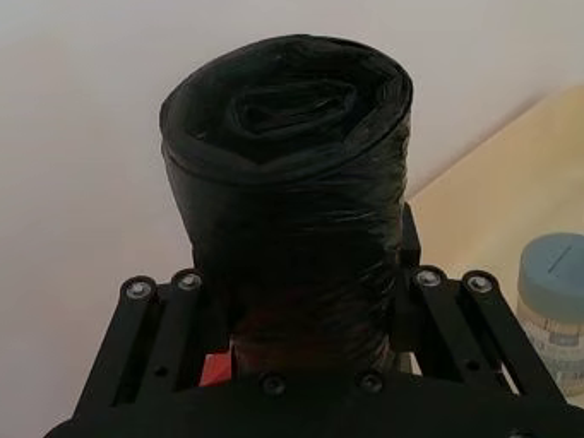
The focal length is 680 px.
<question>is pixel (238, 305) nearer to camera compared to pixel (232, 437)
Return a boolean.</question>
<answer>False</answer>
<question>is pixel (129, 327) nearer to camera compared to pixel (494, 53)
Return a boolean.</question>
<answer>True</answer>
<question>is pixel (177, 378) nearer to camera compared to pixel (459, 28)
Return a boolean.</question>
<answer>True</answer>
